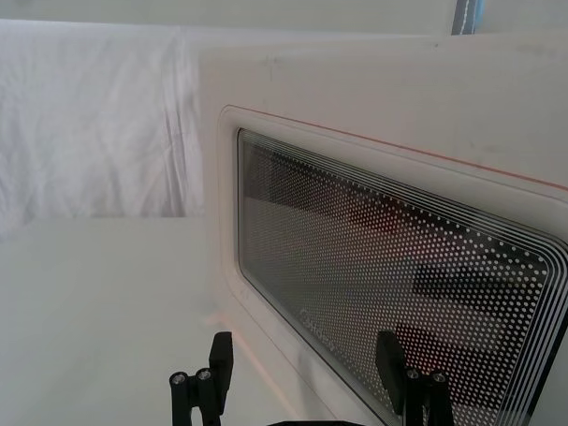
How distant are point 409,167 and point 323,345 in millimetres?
134

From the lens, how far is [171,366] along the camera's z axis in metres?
0.326

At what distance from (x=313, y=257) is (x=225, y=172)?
0.120 metres

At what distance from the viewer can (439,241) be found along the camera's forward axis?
0.159 metres

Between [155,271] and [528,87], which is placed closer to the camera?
[528,87]

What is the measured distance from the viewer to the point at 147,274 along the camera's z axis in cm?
46.2

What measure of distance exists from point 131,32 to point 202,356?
1.698 ft

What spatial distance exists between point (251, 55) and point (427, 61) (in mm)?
133

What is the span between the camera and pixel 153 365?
12.82 inches

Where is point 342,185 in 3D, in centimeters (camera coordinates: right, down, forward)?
(3.0, -1.4, 19.0)

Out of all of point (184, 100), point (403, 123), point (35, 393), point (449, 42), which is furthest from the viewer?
point (184, 100)

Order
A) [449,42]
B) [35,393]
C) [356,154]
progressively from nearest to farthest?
[449,42] → [356,154] → [35,393]

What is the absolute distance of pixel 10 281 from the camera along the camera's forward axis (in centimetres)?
43.3

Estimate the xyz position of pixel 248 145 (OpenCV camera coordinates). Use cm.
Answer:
(-2.6, -4.9, 27.1)

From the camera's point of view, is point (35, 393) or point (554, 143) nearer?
point (554, 143)

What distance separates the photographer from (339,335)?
21.5cm

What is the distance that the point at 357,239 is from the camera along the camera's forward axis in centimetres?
18.9

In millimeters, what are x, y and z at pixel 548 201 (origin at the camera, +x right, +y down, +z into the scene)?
(79, -3, 109)

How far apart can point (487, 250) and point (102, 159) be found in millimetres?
650

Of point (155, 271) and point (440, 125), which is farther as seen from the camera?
point (155, 271)

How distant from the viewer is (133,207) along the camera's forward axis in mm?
676

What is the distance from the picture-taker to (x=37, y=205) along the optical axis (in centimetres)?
65.7

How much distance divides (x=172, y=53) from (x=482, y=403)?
0.624 meters
